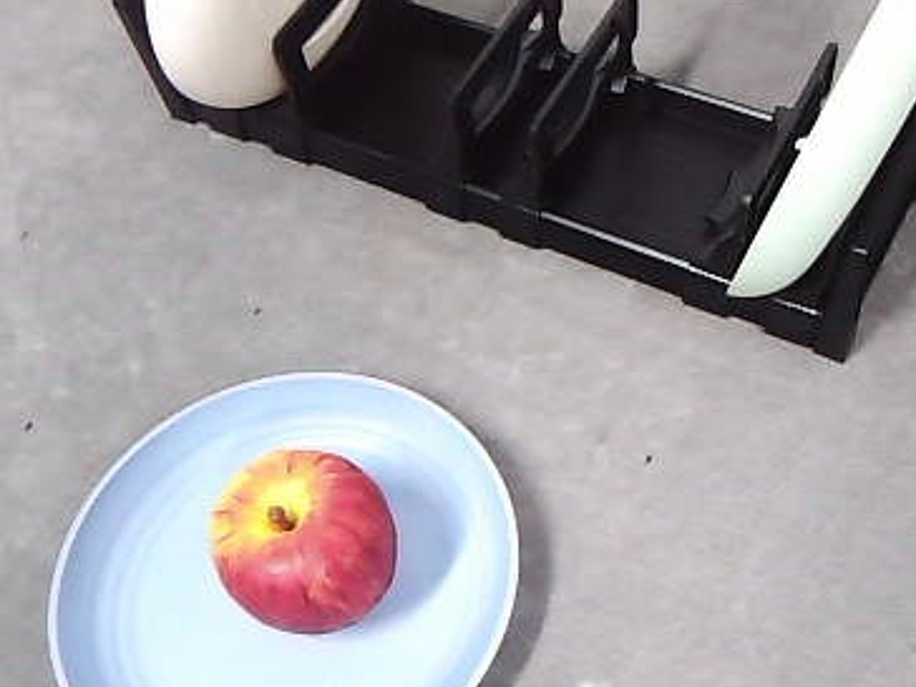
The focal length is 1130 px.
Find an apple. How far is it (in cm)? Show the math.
Position in the image: (303, 527)
Opposite edges: (212, 541), (396, 541)
Span in the image = 396 − 212 = 184 px
Physical span ≈ 7.0 cm
Distance = focal length × physical span ÷ span in the image = 1130 × 7.0 ÷ 184 = 43.0 cm
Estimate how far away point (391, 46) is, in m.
0.632
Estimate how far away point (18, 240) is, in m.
0.602
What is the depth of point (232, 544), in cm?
43.4
